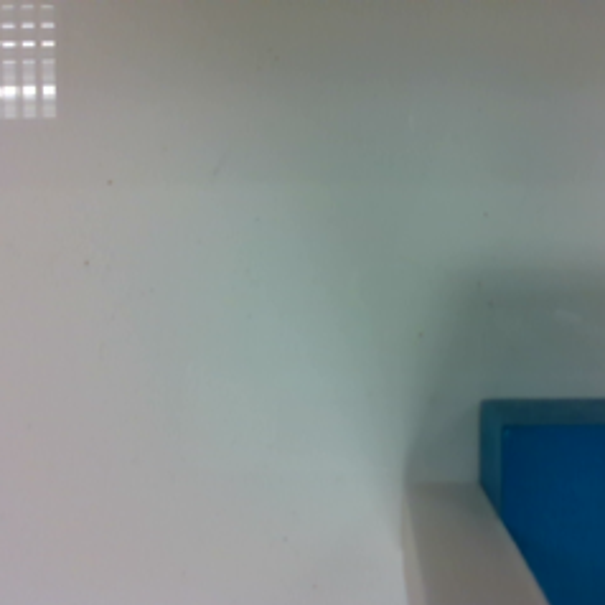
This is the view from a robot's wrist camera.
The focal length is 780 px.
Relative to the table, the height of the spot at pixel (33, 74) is 0.0 cm.
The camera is 41.2 cm above the table.
